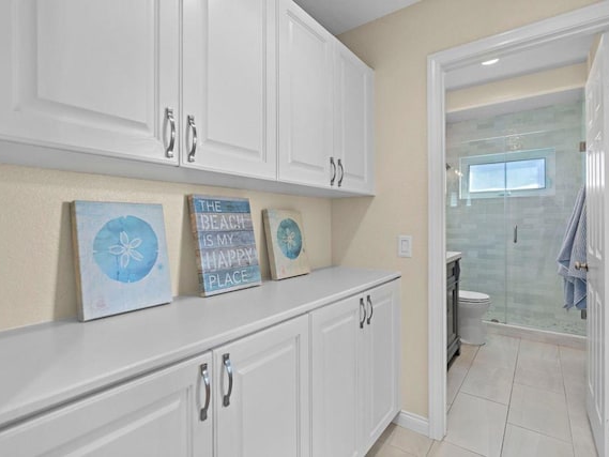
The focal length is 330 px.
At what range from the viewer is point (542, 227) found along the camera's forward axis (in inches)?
140

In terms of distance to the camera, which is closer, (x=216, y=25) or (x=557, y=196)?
(x=216, y=25)

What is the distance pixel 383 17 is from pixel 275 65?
1.12 meters

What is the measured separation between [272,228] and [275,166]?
0.44 m

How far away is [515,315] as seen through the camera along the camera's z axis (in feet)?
12.1

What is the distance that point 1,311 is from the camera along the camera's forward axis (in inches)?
35.9

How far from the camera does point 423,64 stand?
6.39 ft

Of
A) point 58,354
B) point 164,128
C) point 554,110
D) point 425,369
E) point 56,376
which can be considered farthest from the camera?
point 554,110

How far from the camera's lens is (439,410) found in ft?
6.18

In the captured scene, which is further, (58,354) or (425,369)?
(425,369)

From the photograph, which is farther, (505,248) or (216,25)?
(505,248)

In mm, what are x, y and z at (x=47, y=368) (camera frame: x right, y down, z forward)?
(-528, 288, 671)

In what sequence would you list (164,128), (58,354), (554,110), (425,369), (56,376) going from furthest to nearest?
(554,110)
(425,369)
(164,128)
(58,354)
(56,376)

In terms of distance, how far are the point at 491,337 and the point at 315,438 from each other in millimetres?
3024

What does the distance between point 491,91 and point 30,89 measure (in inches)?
149

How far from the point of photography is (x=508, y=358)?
300cm

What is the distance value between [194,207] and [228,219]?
18 centimetres

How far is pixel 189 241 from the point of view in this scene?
141cm

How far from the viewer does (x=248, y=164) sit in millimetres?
1284

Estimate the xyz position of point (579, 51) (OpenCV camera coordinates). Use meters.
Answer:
(2.22, -1.43, 2.72)

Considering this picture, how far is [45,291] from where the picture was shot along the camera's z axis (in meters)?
1.00

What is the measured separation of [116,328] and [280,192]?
111 cm

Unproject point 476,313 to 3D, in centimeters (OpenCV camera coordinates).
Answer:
(167, 82, 324)
